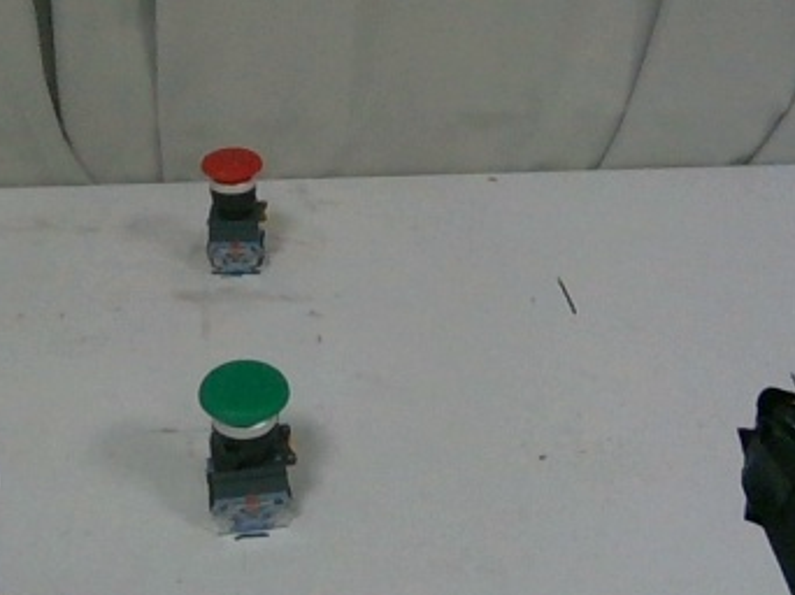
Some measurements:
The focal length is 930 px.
how far in front of the tool tip is the green button located at (242, 393), along the approach
(Unit: cm)
23.0 centimetres
Where does the green button located at (242, 393) sit laterally compared with the fingertips? (Unit: cm)
1.7 centimetres to the left
